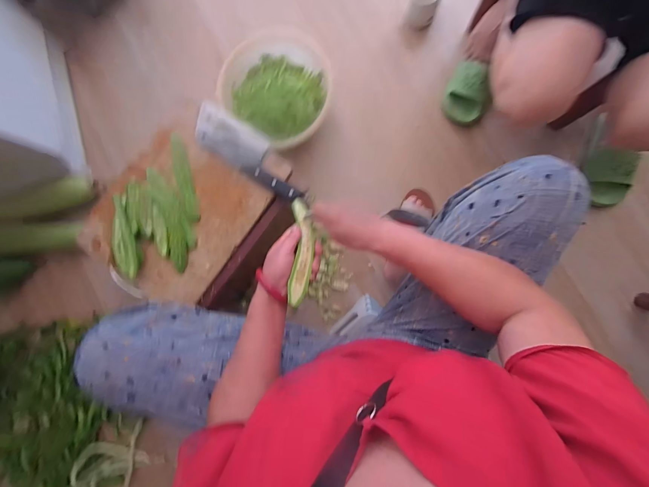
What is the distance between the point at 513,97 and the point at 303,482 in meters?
0.590

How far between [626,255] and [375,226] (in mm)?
786

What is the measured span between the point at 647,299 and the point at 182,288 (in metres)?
1.047

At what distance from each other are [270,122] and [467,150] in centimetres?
52.3

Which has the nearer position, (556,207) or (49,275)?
(556,207)

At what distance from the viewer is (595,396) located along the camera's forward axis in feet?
0.748

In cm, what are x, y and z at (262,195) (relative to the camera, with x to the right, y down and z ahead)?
(-12.3, -9.6, 58.7)

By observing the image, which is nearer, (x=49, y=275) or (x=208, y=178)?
(x=208, y=178)

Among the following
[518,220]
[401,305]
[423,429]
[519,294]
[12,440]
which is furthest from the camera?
[12,440]

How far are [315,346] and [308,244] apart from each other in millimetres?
197

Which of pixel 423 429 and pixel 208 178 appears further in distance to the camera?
pixel 208 178

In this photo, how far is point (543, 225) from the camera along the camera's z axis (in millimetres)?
367

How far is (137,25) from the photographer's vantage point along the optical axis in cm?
85.6

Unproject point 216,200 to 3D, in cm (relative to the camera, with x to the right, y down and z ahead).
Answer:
(-22.2, -8.7, 60.2)

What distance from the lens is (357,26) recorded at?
2.733 ft

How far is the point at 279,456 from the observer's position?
10.30 inches

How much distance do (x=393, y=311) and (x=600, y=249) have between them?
0.664 metres

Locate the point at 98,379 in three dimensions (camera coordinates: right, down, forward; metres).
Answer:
(-0.292, 0.176, 0.380)

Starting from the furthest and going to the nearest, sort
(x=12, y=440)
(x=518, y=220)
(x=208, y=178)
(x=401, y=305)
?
(x=12, y=440) > (x=208, y=178) > (x=401, y=305) > (x=518, y=220)

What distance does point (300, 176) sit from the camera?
0.819 metres

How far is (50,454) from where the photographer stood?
0.808 meters

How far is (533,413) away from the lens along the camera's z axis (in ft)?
0.727

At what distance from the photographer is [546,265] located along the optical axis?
15.21 inches
